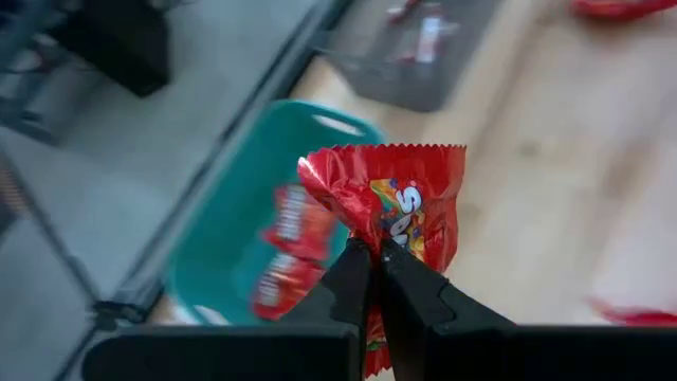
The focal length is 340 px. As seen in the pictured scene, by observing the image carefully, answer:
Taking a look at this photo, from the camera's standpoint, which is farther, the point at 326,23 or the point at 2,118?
the point at 2,118

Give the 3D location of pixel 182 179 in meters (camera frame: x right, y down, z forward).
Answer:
(-0.832, -0.075, 1.787)

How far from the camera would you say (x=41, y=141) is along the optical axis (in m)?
2.465

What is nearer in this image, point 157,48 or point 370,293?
point 370,293

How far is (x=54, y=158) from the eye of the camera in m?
2.386

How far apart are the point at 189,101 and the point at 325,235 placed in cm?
199.7

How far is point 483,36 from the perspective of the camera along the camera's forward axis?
36.0 cm

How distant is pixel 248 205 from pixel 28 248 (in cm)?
252.2

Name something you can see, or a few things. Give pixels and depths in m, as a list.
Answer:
- red packet (397, 201): 0.105 m

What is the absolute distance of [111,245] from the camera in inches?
71.07

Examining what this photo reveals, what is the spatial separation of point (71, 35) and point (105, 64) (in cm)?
20.7

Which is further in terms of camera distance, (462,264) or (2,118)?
(2,118)

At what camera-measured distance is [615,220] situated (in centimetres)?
25.5

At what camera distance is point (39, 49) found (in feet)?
7.917

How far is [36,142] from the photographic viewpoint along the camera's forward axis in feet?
8.414

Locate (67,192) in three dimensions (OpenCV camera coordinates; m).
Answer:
(-1.750, -0.010, 2.162)

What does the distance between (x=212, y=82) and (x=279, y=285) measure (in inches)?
77.58

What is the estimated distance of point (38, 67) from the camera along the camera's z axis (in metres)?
2.473
